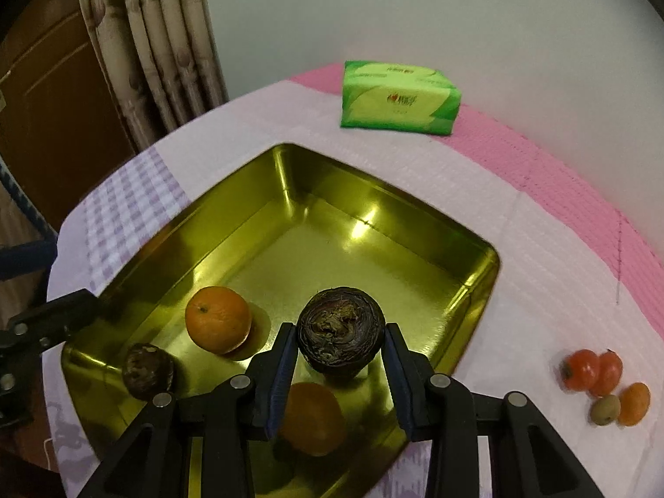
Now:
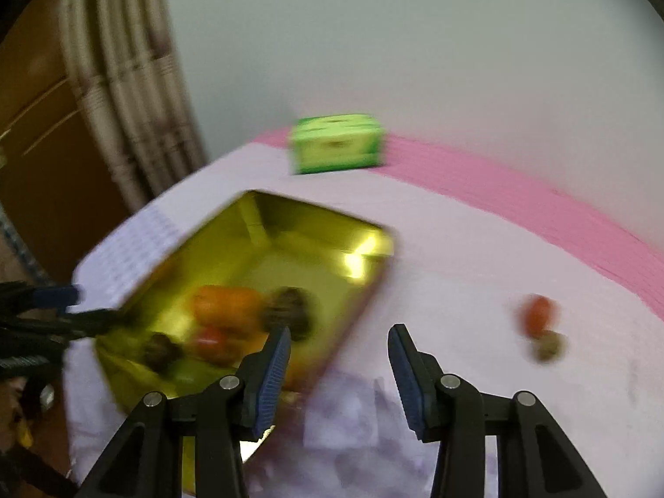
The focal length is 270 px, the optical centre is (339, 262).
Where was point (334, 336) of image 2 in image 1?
hidden
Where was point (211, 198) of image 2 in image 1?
[228, 144]
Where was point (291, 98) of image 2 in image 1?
[335, 38]
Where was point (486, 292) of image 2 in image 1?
[559, 331]
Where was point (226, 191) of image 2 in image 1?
[248, 137]
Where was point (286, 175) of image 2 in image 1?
[328, 127]
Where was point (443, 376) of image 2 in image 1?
on the gripper
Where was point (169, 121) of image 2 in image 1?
[188, 53]
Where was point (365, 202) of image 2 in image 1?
[431, 181]
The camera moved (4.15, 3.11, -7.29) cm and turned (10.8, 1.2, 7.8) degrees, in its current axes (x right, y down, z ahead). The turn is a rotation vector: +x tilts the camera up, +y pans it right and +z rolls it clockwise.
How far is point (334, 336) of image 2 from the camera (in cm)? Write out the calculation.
In image 1: hidden, so can't triangulate
Depth by eye ~ 16.7 cm
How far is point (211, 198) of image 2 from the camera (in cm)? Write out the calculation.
In image 1: (228, 144)
Lens distortion: too large to triangulate
Depth by eye ~ 36.7 cm
